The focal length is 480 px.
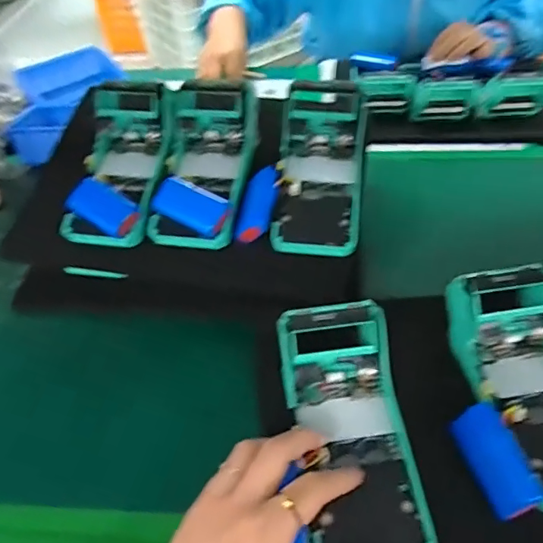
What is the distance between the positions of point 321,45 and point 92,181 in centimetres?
66.0

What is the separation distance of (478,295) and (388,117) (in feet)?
1.359

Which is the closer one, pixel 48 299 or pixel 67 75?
pixel 48 299

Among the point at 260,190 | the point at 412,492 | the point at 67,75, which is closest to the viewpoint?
the point at 412,492

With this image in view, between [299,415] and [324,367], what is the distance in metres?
0.039

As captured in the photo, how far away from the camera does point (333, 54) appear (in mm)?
955

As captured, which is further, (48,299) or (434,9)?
(434,9)

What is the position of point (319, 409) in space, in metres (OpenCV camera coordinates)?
(0.036, 0.103, 0.356)

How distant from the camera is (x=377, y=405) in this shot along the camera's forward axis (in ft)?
1.194

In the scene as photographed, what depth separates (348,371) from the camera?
36.2cm

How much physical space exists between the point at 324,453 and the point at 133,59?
2.312 meters

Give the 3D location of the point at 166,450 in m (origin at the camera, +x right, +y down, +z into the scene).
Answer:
(-0.110, 0.188, 0.504)

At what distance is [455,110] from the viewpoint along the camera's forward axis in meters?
0.676

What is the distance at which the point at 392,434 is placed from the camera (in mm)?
347

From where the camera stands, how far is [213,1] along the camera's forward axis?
0.836 meters

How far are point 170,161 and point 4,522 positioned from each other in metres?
0.332

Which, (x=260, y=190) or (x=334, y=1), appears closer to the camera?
(x=260, y=190)

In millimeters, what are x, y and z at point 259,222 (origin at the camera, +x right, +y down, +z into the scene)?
(-10, -43, 426)

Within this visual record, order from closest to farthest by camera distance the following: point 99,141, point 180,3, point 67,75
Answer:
point 99,141, point 67,75, point 180,3

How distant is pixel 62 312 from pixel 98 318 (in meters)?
0.036

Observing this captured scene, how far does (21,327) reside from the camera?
491mm

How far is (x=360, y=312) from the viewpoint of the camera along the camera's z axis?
1.178ft

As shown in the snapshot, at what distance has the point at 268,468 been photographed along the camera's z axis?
0.306 m
